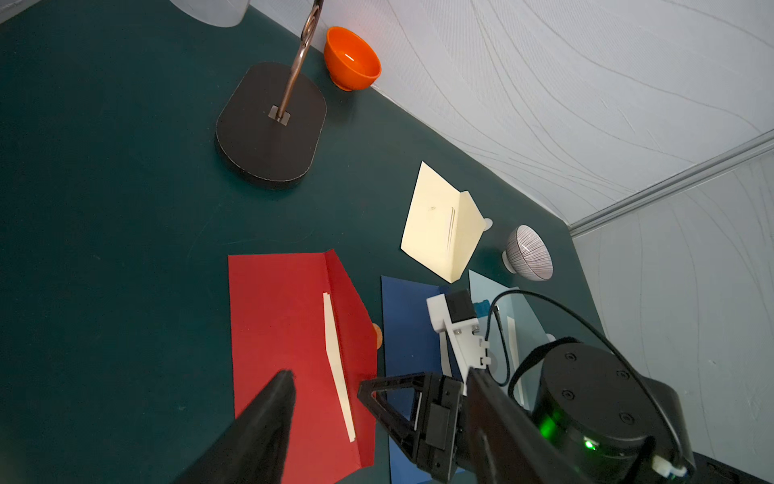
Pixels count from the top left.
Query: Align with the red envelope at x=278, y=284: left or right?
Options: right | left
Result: left
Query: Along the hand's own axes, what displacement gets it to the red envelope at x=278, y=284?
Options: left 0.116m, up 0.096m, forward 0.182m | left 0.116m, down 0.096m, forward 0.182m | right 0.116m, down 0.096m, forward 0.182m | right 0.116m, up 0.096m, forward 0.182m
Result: left 0.116m, down 0.096m, forward 0.182m
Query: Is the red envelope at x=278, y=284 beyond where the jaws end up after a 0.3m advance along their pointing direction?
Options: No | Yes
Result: No
